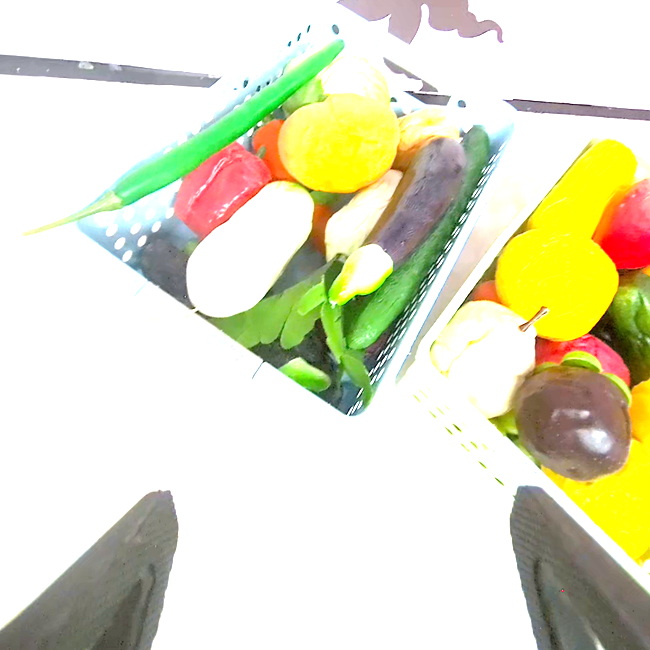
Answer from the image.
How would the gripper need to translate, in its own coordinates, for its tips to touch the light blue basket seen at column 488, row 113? The light blue basket seen at column 488, row 113 is 0.133 m right, 0.047 m up and 0.315 m forward.
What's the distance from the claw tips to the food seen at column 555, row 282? That's about 0.216 m.
